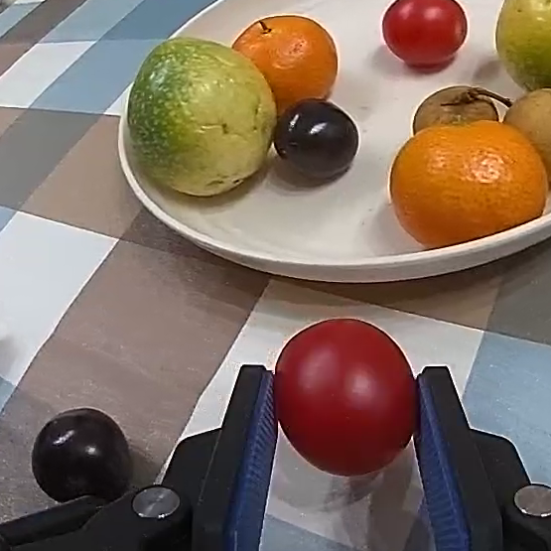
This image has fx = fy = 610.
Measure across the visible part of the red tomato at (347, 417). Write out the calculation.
Physical size ≈ 3.1 cm
Edge pixels: (339, 319), (353, 477)
Apparent size = √((353 - 339)² + (477 - 319)²) = 159 px
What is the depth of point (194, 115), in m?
0.173
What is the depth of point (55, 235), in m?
0.219
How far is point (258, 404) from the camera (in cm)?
10.3
